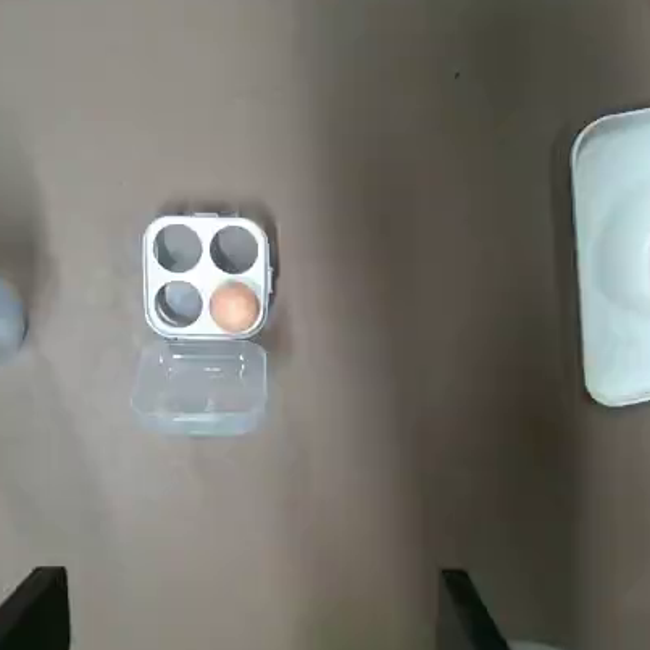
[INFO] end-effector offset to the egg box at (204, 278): Left: 7cm, up: 8cm, forward: 39cm
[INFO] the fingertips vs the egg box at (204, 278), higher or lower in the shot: Lower
